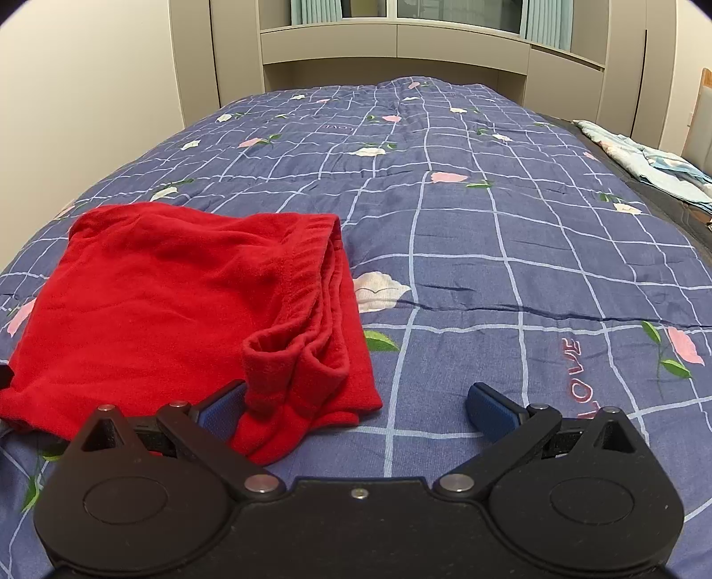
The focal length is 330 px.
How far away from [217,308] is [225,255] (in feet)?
0.123

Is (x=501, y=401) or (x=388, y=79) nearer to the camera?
(x=501, y=401)

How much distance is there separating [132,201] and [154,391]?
356 mm

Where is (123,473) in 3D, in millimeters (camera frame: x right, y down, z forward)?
(-48, 34, 48)

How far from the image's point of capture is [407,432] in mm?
130

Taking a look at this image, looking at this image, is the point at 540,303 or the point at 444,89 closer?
the point at 540,303

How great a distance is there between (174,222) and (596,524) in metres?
0.257

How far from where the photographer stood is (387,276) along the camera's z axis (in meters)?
0.213

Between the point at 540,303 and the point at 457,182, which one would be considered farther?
the point at 457,182

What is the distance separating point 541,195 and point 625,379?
0.782 feet

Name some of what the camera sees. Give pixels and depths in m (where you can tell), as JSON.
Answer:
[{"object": "quilt", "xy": [490, 223], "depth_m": 0.249}, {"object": "light blue cloth", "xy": [645, 165]}, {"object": "pants", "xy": [178, 290], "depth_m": 0.187}]

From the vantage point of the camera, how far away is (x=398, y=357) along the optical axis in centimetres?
16.5

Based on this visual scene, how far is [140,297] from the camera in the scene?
18.1cm

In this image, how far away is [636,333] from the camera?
16.8cm

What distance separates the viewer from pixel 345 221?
28.7cm

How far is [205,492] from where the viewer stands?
0.162 feet

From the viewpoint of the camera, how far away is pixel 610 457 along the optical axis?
0.176 feet

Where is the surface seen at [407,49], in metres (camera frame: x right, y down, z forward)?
(0.222, -1.225, 1.224)
